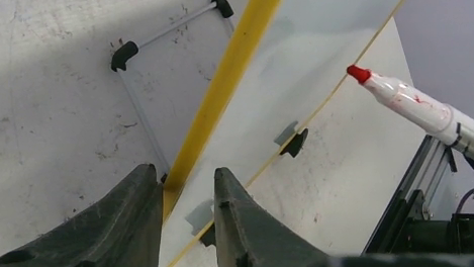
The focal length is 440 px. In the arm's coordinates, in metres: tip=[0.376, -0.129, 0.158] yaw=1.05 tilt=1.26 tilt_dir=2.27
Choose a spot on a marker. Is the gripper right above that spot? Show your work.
Marker: at (462, 134)
Going straight down, the gripper lands at: (184, 174)
Gap right in the picture ≈ 0.035 m
Gap up in the picture ≈ 0.009 m
Picture right, in the arm's axes = (cos(yaw), sin(yaw)) = (cos(1.05), sin(1.05)) = (0.498, 0.867)
Picture up, in the arm's axes = (-sin(yaw), cos(yaw)) = (-0.867, 0.498)
Move = gap right · picture right + gap up · picture up = 0.035 · (0.498, 0.867) + 0.009 · (-0.867, 0.498) = (0.010, 0.035) m
Goal = tip + move = (0.376, -0.129) + (0.010, 0.035) = (0.386, -0.094) m
Distance to move = √(0.010² + 0.035²) = 0.036 m
Lined up (within 0.02 m)? 0.036 ≥ 0.02, so no
